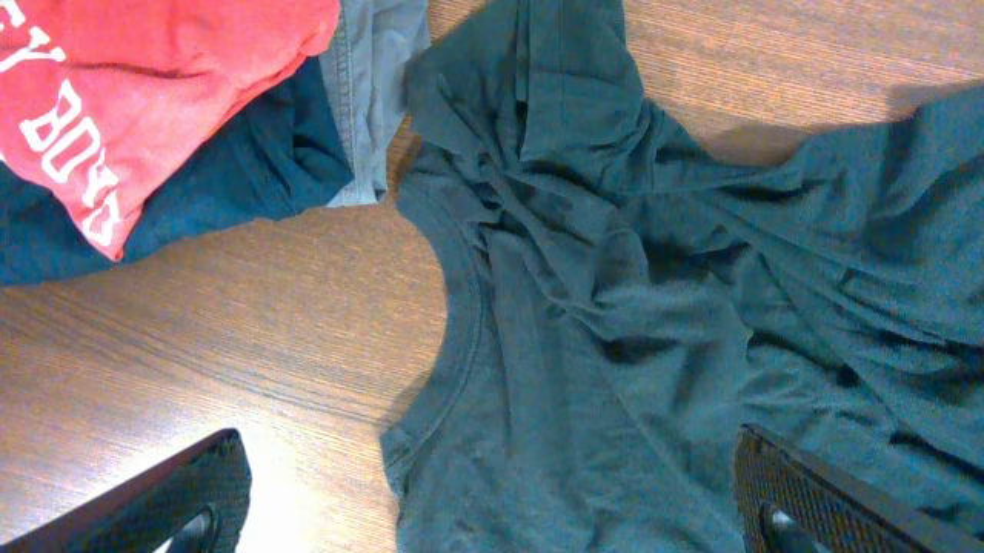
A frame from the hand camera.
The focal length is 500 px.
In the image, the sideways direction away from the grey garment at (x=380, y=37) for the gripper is right.
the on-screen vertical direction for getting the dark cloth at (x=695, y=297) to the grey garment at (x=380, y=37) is up
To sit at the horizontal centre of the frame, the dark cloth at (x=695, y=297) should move left.
